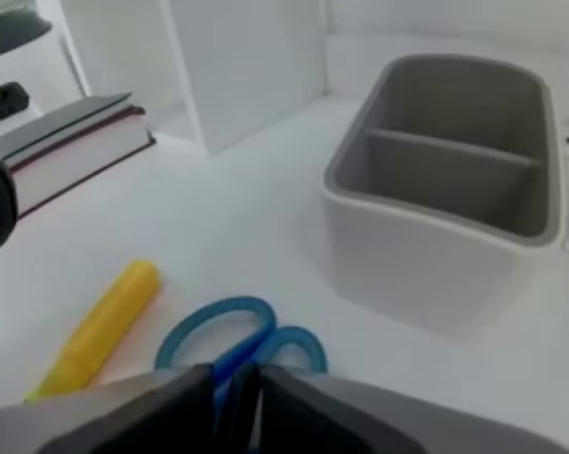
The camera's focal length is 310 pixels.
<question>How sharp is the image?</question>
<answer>slightly soft and blurry</answer>
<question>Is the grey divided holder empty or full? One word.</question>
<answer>empty</answer>
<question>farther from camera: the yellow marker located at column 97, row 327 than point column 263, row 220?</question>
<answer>no</answer>
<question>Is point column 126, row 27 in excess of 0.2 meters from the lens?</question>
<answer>yes</answer>
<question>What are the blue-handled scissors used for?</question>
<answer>cutting things like paper</answer>
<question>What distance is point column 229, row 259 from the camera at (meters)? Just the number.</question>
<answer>0.19</answer>
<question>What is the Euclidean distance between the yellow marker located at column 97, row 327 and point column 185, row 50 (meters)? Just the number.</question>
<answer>0.22</answer>
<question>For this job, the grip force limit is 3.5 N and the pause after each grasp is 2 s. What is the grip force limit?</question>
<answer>3.5 N</answer>
